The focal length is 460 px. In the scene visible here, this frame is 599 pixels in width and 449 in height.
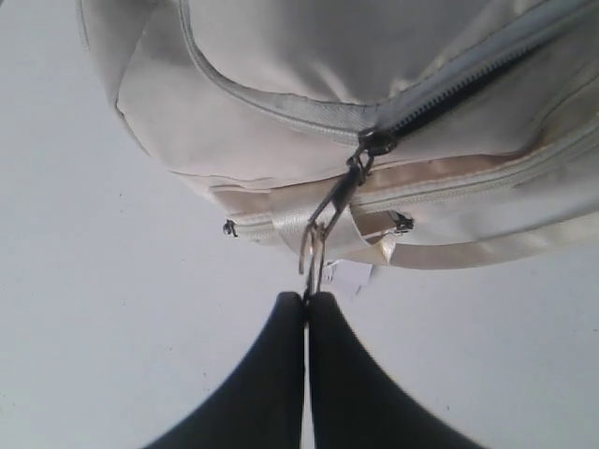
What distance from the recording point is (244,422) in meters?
0.07

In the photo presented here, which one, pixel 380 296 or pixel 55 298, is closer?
pixel 380 296

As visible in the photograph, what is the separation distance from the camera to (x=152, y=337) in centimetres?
42.8

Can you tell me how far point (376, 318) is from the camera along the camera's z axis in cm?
35.8

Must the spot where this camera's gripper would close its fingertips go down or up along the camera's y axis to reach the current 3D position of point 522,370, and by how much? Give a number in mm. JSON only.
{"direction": "down", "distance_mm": 84}

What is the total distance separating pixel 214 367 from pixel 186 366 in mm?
28

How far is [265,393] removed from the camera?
7.3 cm

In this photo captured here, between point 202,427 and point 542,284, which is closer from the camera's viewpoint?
point 202,427

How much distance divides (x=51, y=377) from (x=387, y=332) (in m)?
0.34

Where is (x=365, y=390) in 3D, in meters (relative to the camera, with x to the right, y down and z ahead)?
(0.011, 0.030, 0.074)

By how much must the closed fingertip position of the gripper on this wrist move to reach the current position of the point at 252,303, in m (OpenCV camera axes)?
(-0.041, 0.053, 0.275)

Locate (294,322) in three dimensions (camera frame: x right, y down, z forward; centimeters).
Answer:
(-0.1, 2.5, 9.7)

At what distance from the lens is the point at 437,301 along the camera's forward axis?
0.34 m

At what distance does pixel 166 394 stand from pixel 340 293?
190 millimetres

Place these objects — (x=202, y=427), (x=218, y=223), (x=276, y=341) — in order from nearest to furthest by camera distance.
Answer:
(x=202, y=427) → (x=276, y=341) → (x=218, y=223)

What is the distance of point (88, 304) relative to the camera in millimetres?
454

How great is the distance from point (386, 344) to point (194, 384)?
17.6 cm

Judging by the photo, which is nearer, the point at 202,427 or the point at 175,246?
the point at 202,427

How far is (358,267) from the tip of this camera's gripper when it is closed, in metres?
0.25

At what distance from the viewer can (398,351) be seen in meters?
0.35

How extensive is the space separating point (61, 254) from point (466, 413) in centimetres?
39.6

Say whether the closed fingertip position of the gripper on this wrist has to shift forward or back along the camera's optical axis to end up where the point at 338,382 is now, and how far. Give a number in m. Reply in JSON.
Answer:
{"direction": "back", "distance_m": 0.043}

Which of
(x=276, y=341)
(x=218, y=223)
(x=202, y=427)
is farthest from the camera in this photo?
(x=218, y=223)

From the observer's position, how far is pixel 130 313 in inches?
17.20

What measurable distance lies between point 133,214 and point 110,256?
0.156 ft

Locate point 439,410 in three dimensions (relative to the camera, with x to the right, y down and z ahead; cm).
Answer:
(10.4, 15.2, 34.2)

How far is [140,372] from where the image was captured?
430 mm
